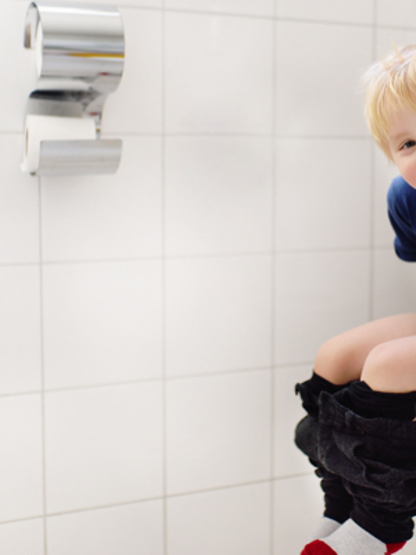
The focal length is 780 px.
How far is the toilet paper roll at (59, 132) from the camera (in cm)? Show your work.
Endpoints: (24, 137), (96, 137)
Actual size ≈ 10.0 cm
Apparent size = 96 - 24 = 72 px
Depth = focal length * actual size / apparent size = 780 * 10.0 / 72 = 108.3 cm
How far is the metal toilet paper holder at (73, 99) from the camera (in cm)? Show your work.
Endpoints: (73, 5), (73, 175)
Actual size ≈ 23.0 cm
Apparent size = 175 - 5 = 170 px
Depth = focal length * actual size / apparent size = 780 * 23.0 / 170 = 105.5 cm
